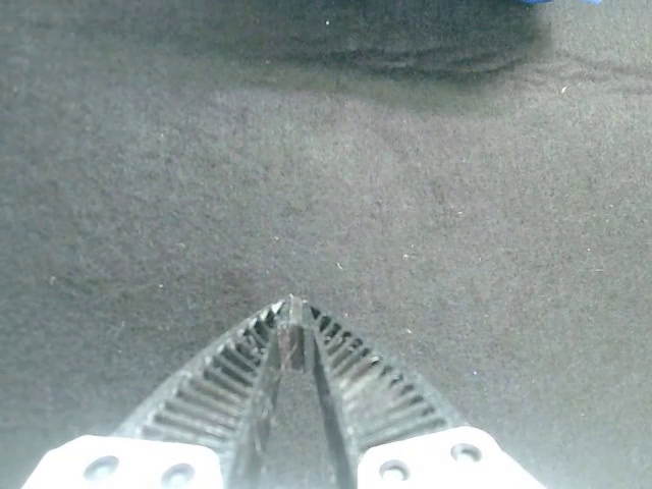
Q1. Is the spot at pixel <447, 19> nearer than 99 mm to the camera or not?
A1. nope

Q2. depth check: the spot at pixel <547, 19> beyond the spot at pixel <498, 425>?
A2. yep

Q3. Of the spot at pixel <367, 160> and the spot at pixel <38, 374>, which has the smaller depth?
A3. the spot at pixel <38, 374>

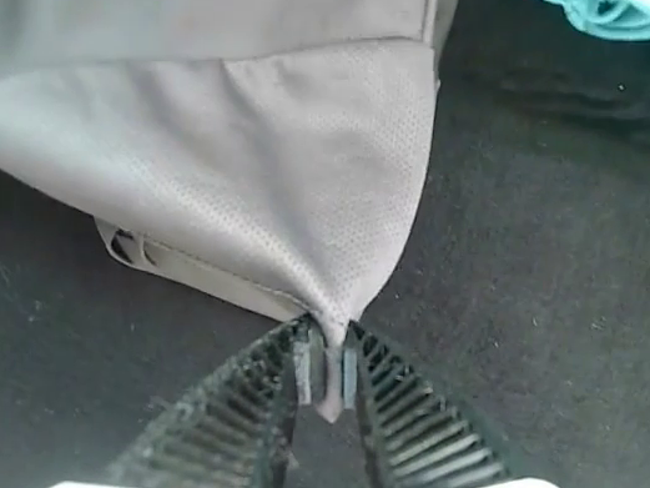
Q4. Is the spot at pixel <109, 263> nearer than 92 mm to the camera or not?
A4. nope

Q5. depth check: the spot at pixel <166, 15> beyond the spot at pixel <91, 356>?
A5. nope

Q6. Of the spot at pixel <303, 44> and the spot at pixel <155, 283>, which has the smaller depth?
A6. the spot at pixel <303, 44>

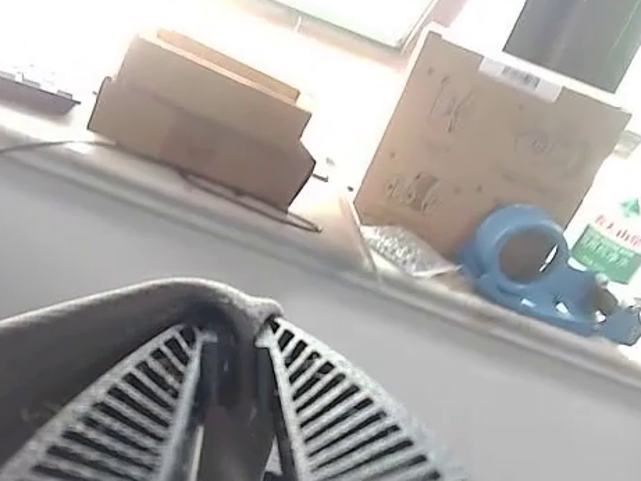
Q7. Is the spot at pixel <473, 79> nearer than 1200 mm to the camera or not?
A7. yep

Q8. depth check: the spot at pixel <202, 86> beyond the spot at pixel <294, 448>?
A8. yep

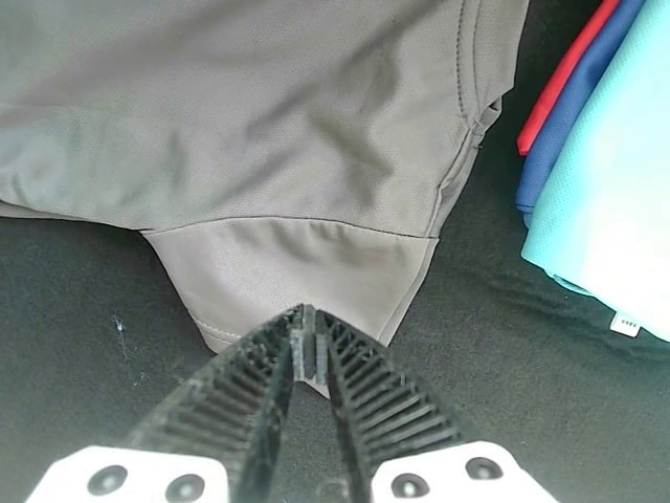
Q9. Is the spot at pixel <385, 84> nearer than 100 mm to the camera or not?
A9. nope

